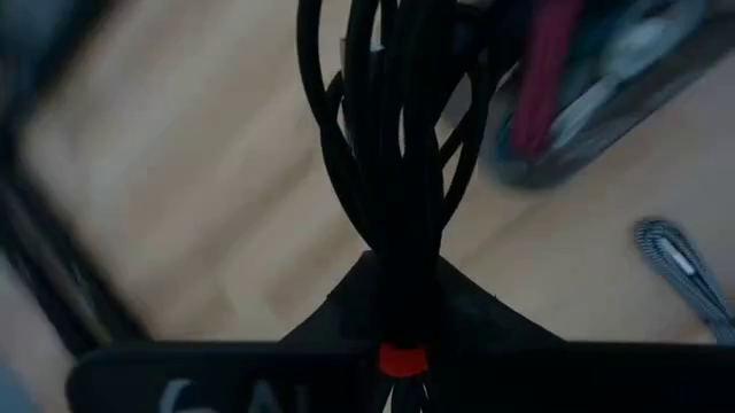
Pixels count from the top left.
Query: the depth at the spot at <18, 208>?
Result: About 38.9 centimeters.
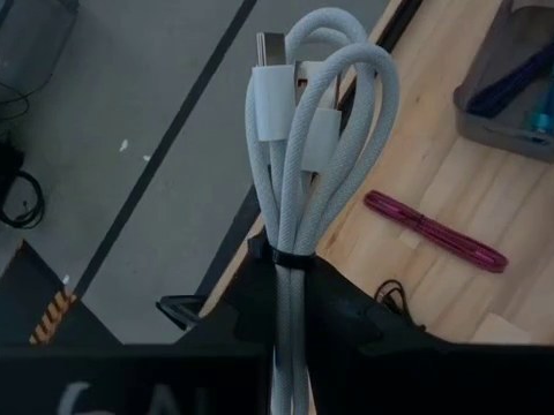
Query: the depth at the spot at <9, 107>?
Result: About 225.8 centimeters.
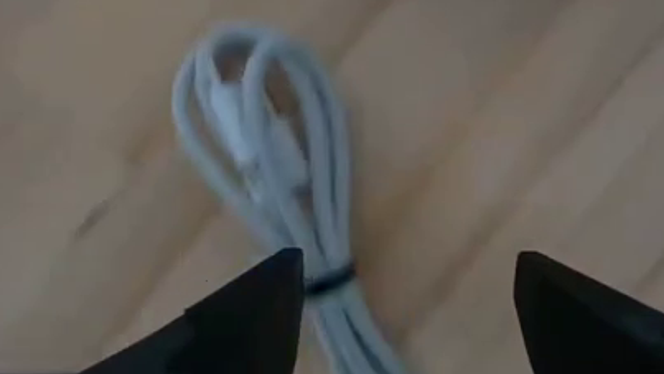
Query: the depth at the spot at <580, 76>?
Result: About 12.8 centimeters.
